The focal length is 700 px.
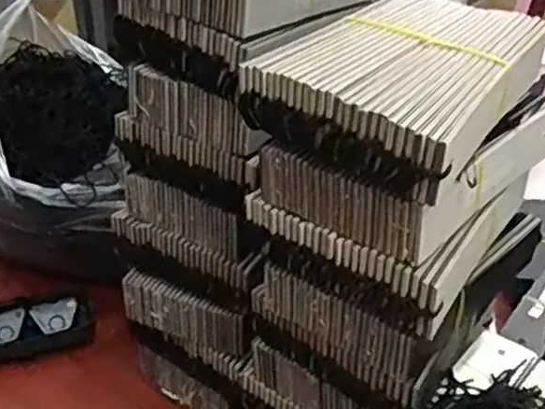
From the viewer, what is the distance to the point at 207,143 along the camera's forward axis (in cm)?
40.2

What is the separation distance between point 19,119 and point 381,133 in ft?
1.207

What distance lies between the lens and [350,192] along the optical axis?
316 millimetres

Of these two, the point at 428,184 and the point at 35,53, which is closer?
the point at 428,184

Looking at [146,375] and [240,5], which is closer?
[240,5]

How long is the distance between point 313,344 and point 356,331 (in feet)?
0.129

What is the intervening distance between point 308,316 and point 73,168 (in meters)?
0.249

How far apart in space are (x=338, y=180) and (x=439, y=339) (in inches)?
4.45

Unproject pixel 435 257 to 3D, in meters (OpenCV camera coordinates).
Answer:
(0.074, 0.024, 0.320)

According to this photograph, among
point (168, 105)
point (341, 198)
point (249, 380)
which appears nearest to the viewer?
point (341, 198)

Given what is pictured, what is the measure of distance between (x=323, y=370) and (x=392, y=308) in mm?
83

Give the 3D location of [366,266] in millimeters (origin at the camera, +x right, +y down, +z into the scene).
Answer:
(44, 29, 330)

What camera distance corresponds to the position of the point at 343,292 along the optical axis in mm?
348

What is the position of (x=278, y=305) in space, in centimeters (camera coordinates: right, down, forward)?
(0.3, 5.6, 39.2)

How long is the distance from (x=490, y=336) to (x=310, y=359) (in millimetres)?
115

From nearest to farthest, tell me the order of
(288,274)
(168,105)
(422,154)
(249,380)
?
1. (422,154)
2. (288,274)
3. (168,105)
4. (249,380)

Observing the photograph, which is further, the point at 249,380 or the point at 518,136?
the point at 249,380

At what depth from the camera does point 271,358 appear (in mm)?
424

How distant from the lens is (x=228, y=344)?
0.459 m

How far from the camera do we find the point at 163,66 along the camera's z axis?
0.402 meters

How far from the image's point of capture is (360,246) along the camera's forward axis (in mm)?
328

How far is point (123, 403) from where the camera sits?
0.508 metres

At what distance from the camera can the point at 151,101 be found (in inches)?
16.35
